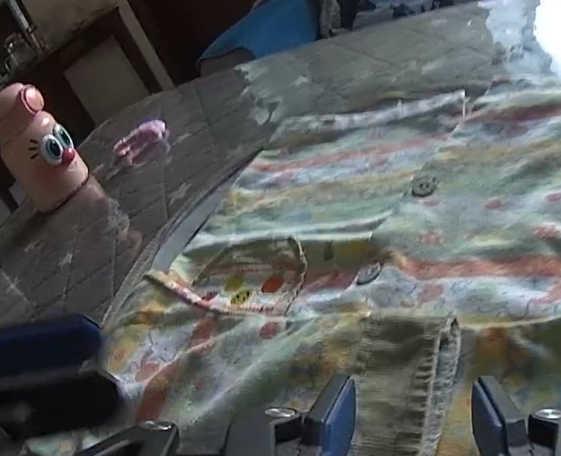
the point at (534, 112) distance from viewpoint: 30.8cm
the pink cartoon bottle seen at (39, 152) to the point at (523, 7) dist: 54.2cm
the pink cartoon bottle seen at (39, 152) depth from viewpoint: 61.6cm
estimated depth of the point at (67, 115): 308.1cm
